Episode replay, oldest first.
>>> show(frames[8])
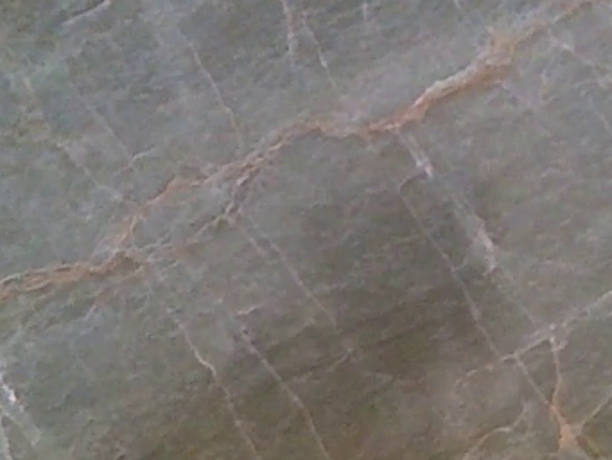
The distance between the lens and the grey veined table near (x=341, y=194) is 0.103 metres.
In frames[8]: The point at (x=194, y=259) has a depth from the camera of 0.106 metres.
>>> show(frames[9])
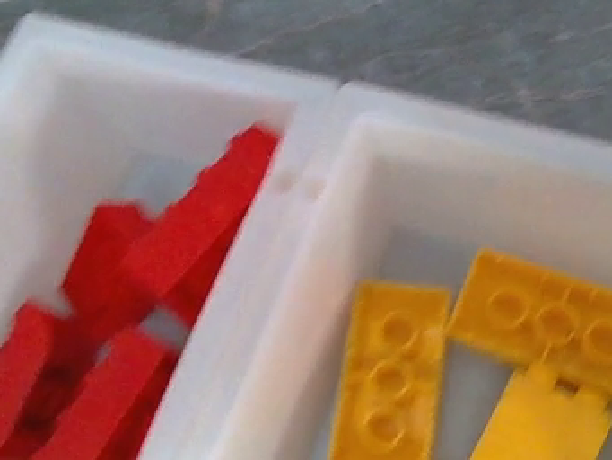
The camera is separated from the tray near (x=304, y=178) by 0.200 metres.
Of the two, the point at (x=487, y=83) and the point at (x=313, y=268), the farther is the point at (x=487, y=83).
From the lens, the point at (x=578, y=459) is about 0.191 metres away.
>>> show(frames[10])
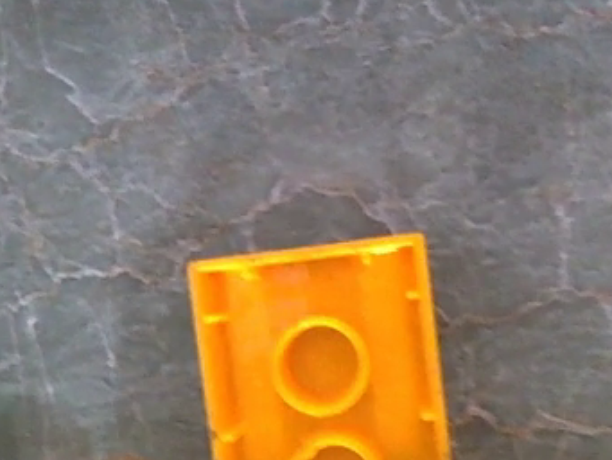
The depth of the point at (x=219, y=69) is 0.110 metres.
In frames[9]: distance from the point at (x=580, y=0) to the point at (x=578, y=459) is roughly 0.193 metres
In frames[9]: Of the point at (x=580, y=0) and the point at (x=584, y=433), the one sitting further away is the point at (x=580, y=0).
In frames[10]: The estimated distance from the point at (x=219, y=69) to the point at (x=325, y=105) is 0.017 metres.
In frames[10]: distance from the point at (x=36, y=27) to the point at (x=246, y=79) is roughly 0.034 metres
